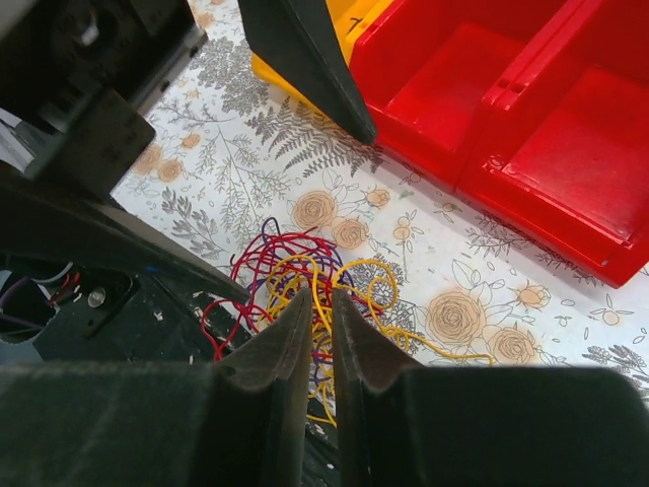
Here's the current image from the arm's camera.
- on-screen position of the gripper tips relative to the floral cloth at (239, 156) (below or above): Below
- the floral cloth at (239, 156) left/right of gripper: Left
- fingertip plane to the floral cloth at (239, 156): 24 centimetres
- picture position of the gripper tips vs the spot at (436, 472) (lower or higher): Higher
